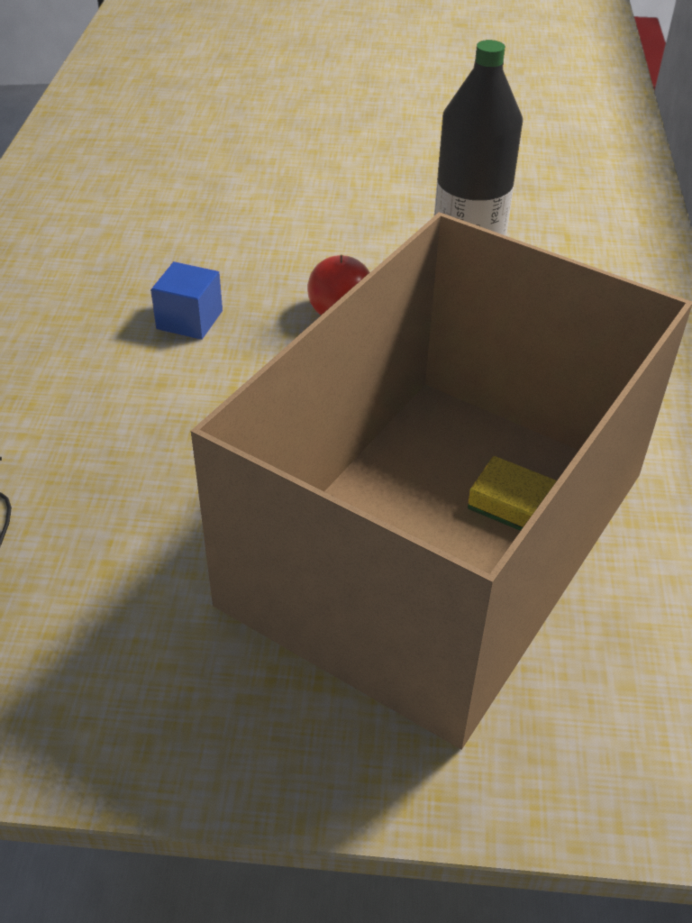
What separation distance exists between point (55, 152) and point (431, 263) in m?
0.756

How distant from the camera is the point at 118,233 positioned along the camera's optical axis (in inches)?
54.15

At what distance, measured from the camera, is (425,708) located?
0.837 meters

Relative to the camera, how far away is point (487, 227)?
1.180 m

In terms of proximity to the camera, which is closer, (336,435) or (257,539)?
(257,539)

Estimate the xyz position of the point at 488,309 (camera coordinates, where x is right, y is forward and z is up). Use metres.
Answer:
(0.145, 1.045, 0.154)

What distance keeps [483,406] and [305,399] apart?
0.924ft

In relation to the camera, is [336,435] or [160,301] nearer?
[336,435]

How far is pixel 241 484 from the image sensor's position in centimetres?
79.3

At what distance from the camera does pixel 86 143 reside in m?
1.547

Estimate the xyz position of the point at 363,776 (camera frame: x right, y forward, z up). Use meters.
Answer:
(0.014, 0.826, -0.252)

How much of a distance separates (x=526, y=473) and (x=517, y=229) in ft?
1.635

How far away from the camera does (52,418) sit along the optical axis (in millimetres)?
1118

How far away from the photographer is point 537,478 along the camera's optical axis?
102.1 cm

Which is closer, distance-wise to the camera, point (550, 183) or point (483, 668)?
point (483, 668)

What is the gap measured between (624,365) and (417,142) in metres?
0.711

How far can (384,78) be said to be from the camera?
5.632 ft

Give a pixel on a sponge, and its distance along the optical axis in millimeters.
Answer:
(508, 492), 1006 millimeters
